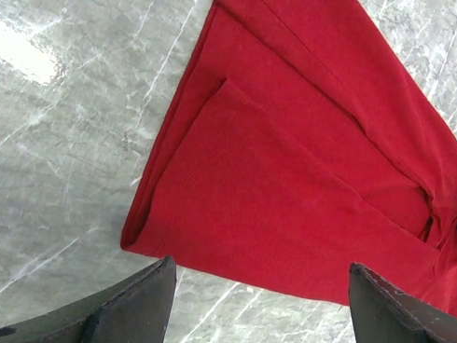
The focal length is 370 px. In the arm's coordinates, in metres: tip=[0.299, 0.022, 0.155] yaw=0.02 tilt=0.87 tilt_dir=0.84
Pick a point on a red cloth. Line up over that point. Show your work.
Red cloth: pixel (305, 162)
Where the gripper would land: (142, 205)
Error right in the image ≈ 0.144 m
Error up in the image ≈ 0.020 m
Image right, in the arm's axes = (cos(yaw), sin(yaw)) = (cos(0.02), sin(0.02)) = (1.000, 0.020)
Image up, in the arm's axes = (-sin(yaw), cos(yaw)) = (-0.020, 1.000)
Move = error right × image right + error up × image up = 0.144 × (1.000, 0.020) + 0.020 × (-0.020, 1.000) = (0.144, 0.023) m
Goal = tip + move = (0.299, 0.022) + (0.144, 0.023) = (0.443, 0.045) m
Distance to move = √(0.144² + 0.023²) = 0.146 m
Lined up to begin with (within 0.02 m)? 0.146 ≥ 0.02, so no
